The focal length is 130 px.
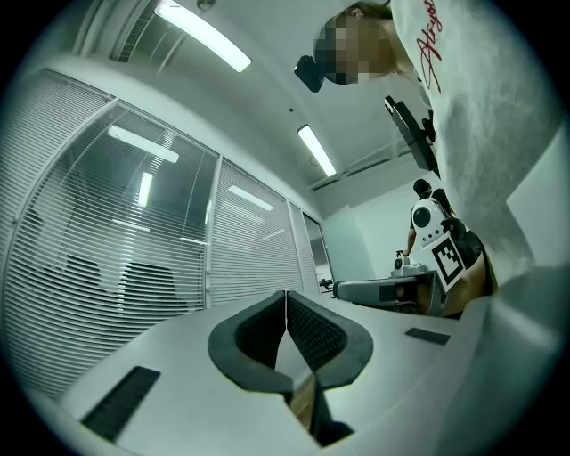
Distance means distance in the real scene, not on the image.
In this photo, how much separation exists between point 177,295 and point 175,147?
1.077 metres

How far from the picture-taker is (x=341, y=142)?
2.381m

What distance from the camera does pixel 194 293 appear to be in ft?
2.093

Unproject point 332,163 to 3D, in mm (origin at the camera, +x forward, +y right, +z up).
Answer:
(2011, 770, 1052)

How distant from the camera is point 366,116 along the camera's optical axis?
73.92 inches

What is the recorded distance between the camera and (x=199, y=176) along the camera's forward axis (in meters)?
0.927

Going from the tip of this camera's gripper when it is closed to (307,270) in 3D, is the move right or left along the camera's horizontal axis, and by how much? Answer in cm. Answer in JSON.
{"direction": "right", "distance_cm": 27.5}

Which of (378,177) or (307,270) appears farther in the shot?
(378,177)

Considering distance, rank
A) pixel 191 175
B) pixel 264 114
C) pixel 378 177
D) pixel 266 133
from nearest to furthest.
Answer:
pixel 191 175 → pixel 264 114 → pixel 266 133 → pixel 378 177

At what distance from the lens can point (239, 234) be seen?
3.462ft

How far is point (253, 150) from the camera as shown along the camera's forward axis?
5.757 ft

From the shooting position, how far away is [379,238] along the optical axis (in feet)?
7.436

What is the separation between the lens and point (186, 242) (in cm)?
70.9

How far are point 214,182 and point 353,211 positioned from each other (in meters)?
2.716

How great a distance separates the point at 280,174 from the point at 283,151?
82.6cm

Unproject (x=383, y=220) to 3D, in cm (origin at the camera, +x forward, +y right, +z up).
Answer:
(232.8, 194.2, 14.4)

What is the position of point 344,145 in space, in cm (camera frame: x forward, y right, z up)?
(245.3, 123.8, 173.5)

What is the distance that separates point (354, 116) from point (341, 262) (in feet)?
9.075

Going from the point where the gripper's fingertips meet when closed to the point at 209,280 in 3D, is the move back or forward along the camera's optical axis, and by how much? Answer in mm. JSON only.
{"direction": "forward", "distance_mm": 603}

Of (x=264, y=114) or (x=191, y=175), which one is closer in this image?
(x=191, y=175)

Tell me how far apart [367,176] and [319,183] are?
1.172 metres

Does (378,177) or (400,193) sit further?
(378,177)

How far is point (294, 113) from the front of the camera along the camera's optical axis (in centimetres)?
193.1

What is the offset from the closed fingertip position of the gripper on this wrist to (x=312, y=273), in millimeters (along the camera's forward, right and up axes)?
(1602, 345, -561)

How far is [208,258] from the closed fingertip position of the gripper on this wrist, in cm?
82.3

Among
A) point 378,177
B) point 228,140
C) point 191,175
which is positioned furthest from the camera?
point 378,177

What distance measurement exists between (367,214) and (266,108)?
276.6cm
